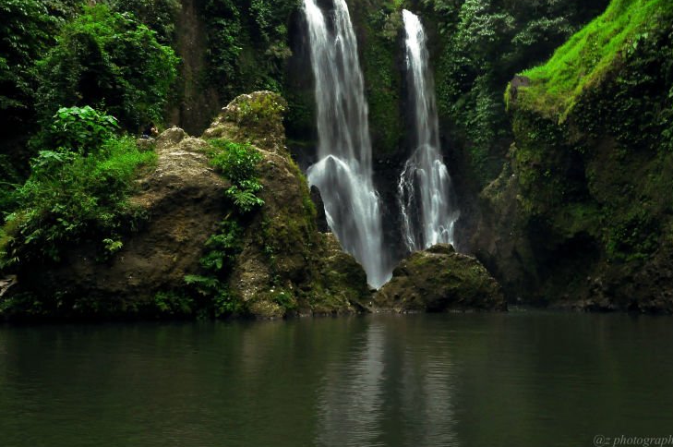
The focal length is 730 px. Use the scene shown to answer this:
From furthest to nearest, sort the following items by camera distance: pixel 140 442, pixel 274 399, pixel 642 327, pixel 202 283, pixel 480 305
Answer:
pixel 480 305
pixel 202 283
pixel 642 327
pixel 274 399
pixel 140 442

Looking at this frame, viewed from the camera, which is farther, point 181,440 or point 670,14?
point 670,14

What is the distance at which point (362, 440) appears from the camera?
450 cm

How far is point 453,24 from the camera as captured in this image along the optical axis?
3199 centimetres

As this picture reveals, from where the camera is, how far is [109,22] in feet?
65.7

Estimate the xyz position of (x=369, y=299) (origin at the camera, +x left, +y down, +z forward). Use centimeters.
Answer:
(-87, 199, 1916)

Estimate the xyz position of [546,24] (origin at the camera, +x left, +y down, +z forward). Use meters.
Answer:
(-7.62, -7.20, 26.55)

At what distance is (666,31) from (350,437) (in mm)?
16801

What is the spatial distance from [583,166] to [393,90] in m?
11.9

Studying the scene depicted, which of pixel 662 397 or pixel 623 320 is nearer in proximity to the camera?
pixel 662 397

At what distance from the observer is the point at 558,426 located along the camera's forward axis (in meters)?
4.82

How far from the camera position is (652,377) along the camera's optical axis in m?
6.86

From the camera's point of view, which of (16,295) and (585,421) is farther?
(16,295)

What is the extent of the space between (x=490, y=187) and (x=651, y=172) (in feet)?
28.1

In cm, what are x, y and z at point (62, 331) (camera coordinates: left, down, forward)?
(454, 178, 1218)

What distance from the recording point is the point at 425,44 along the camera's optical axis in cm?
3262

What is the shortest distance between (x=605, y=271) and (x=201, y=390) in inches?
654

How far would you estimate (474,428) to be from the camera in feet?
15.8

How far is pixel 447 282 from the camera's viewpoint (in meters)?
19.5

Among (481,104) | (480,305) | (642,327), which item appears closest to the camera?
(642,327)

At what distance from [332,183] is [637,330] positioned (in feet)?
54.4

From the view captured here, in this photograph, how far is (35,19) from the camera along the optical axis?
19402mm

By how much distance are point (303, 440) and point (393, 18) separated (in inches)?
1172
